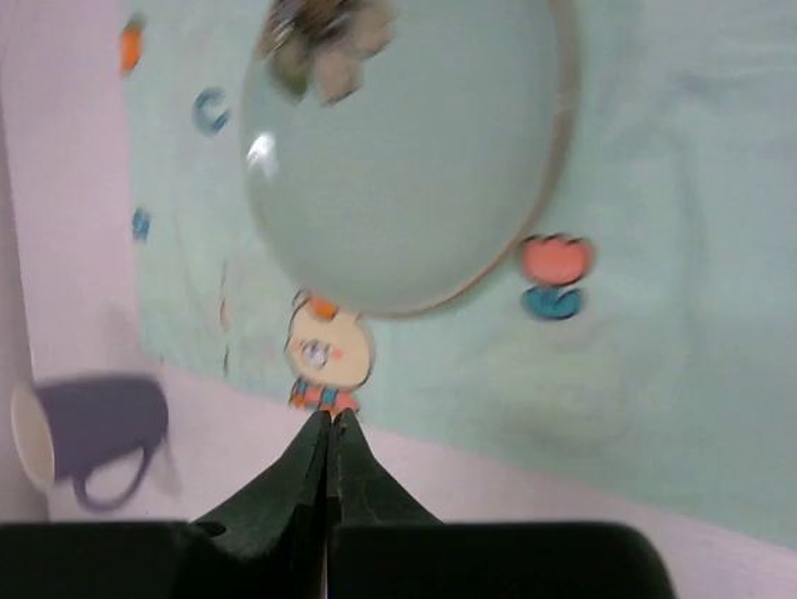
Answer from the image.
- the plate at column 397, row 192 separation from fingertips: 0.176 metres
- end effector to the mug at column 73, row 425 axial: 0.146 metres
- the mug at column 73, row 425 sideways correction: left: 0.205 metres
